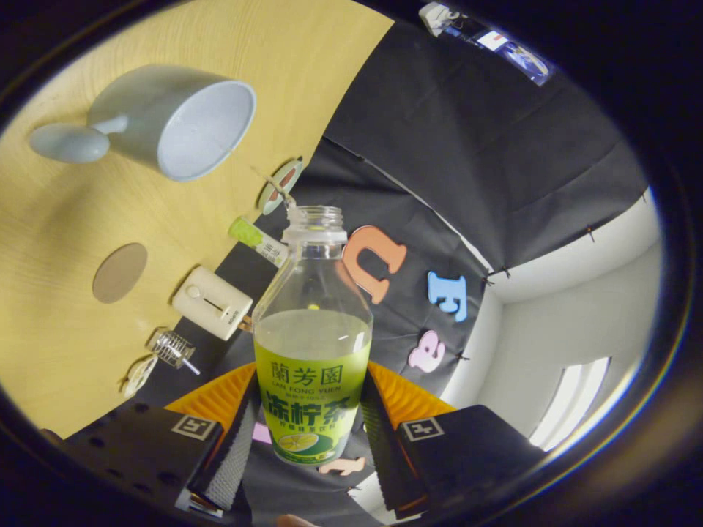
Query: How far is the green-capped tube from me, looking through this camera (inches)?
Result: 21.5 inches
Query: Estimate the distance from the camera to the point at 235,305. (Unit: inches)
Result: 18.3 inches
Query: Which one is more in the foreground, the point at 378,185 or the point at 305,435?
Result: The point at 305,435
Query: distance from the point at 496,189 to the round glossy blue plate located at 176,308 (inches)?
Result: Can't see any round glossy blue plate
